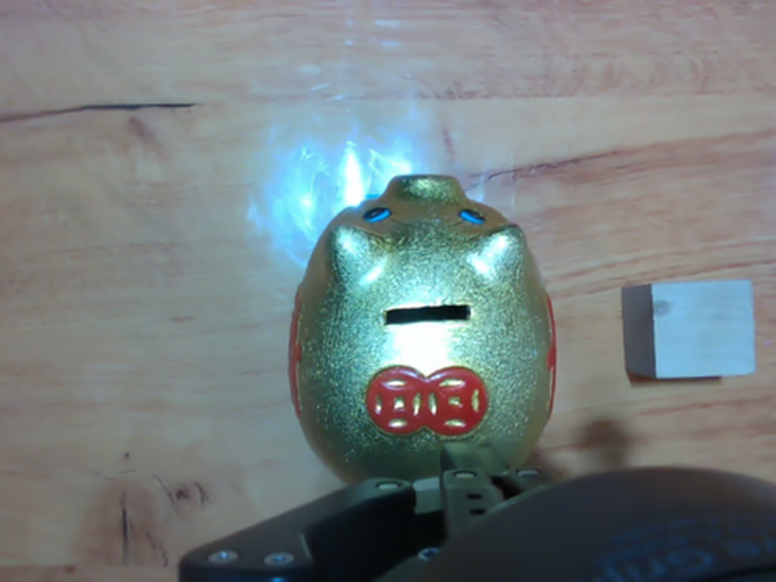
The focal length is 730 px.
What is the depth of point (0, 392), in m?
0.436
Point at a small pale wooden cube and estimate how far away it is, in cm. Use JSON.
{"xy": [687, 320], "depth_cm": 37.4}
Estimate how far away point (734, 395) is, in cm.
42.1
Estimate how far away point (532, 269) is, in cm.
33.3
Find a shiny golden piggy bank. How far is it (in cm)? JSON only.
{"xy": [422, 350], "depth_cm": 30.8}
